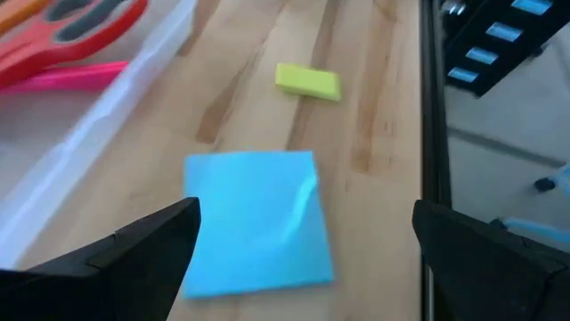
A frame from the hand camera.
<question>Turn the image a quarter turn anticlockwise: which of the black frame rail near (428, 134) or the red-handled scissors near (80, 26) is then nearer the left-hand edge?
Options: the black frame rail | the red-handled scissors</question>
<answer>the red-handled scissors</answer>
<question>Suppose a toss meant for the black frame rail near (428, 134) hit the tiny yellow block near (308, 80) instead. Did it go wide to the right or left of the target, as seen by the camera?
Options: right | left</question>
<answer>left</answer>
<question>Want the red-handled scissors near (80, 26) farther from the image centre? Push it from which side, left or right?
Options: right | left</question>
<answer>right</answer>
